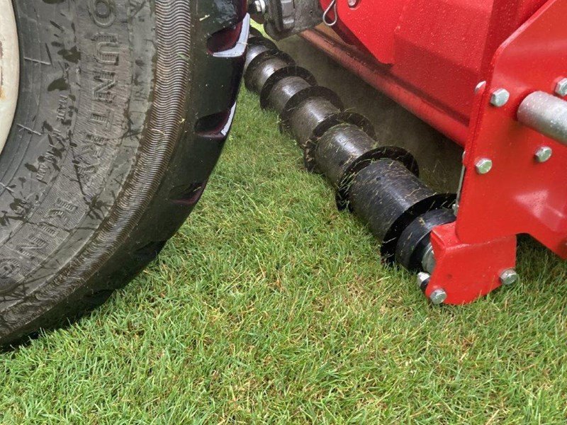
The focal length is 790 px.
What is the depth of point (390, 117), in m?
2.065
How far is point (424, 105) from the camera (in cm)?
170.4
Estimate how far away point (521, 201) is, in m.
1.439
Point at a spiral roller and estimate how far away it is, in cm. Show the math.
Pixel: (351, 157)
Edge pixels: (249, 38), (434, 265)
Size in pixels = √((434 − 249)² + (265 − 38)²) = 293 px
Physical size ≈ 65.0 cm
Depth = focal length × physical size ÷ size in pixels = 790 × 65.0 ÷ 293 = 175.3 cm
